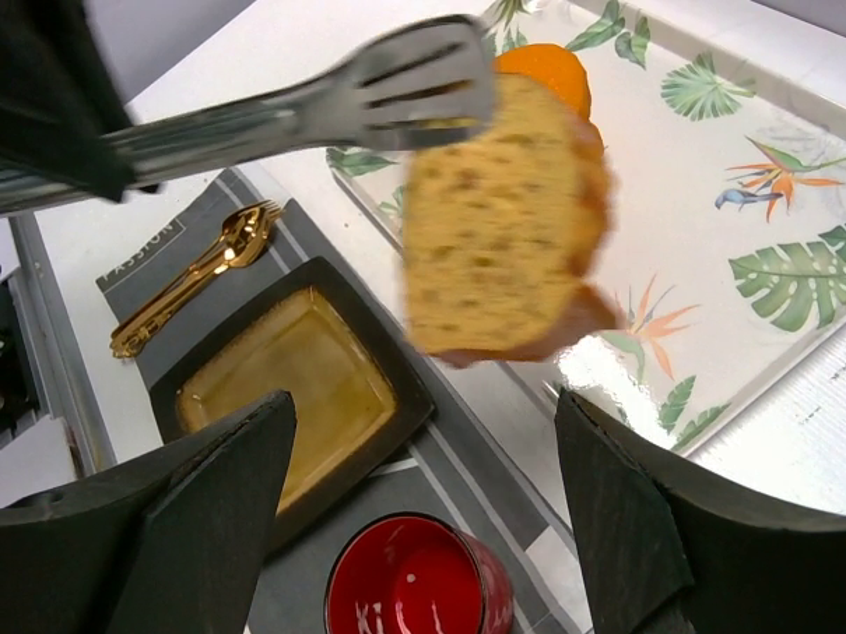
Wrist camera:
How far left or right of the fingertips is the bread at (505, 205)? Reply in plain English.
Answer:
0.029 m right or so.
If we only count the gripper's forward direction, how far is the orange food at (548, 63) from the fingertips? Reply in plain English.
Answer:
0.318 m along the approach axis.
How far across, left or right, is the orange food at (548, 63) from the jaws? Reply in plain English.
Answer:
Probably 0.076 m right.
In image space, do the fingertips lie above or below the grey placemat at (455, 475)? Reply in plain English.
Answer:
In the photo, the fingertips are above the grey placemat at (455, 475).
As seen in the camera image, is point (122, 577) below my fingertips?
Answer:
Yes.
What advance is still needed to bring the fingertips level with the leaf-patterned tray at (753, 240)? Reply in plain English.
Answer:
About 0.219 m.
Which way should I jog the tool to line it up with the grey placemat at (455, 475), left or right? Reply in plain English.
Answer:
The grey placemat at (455, 475)? right.
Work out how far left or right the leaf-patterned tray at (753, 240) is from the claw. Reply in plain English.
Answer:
0.220 m right to line up with the leaf-patterned tray at (753, 240).
